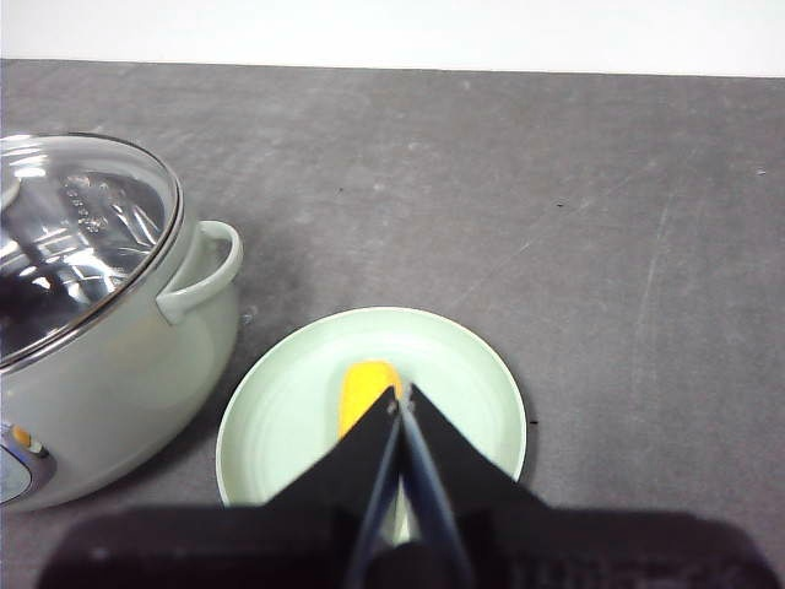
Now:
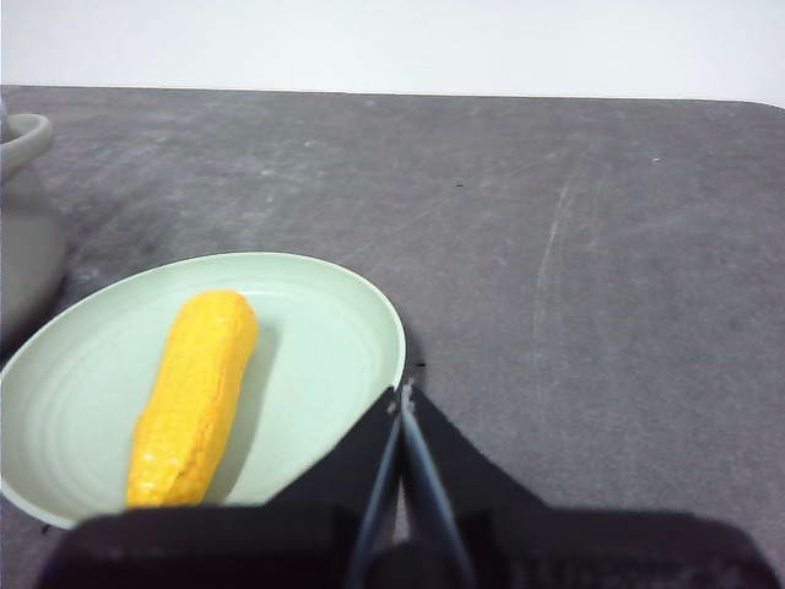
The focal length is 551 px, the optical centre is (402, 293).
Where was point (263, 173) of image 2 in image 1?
[375, 188]
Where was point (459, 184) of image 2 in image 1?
[559, 204]
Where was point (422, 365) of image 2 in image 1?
[535, 422]
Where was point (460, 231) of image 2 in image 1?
[563, 267]
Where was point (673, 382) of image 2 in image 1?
[752, 452]
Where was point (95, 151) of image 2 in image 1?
[221, 158]
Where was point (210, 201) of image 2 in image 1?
[334, 225]
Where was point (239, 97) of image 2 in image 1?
[338, 78]
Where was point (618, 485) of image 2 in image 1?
hidden
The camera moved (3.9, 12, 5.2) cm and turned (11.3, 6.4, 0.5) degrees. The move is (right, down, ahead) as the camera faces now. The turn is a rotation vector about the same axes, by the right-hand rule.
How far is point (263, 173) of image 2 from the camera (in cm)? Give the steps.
In image 1: (375, 188)
Lens distortion: small
Corrected for the turn = (375, 188) rotated by (-11.3, -6.4, -0.5) degrees = (313, 298)
Shift in y = 298 − 173 = 125 px
Pixels from centre = 298 − 293 = 5 px
Depth = (focal length × move down − pixels from centre × move ahead) / shift = (551 × 12 − 5 × 5.2) / 125 = (6612 − 26) / 125 = 6586 / 125 = 52.7 cm
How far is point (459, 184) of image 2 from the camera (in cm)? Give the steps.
In image 1: (559, 204)
Lens distortion: small
Corrected for the turn = (559, 204) rotated by (-11.3, -6.4, -0.5) degrees = (492, 313)
Shift in y = 313 − 184 = 129 px
Pixels from centre = 313 − 293 = 20 px
Depth = (focal length × move down − pixels from centre × move ahead) / shift = (551 × 12 − 20 × 5.2) / 129 = (6612 − 104) / 129 = 6508 / 129 = 50.4 cm
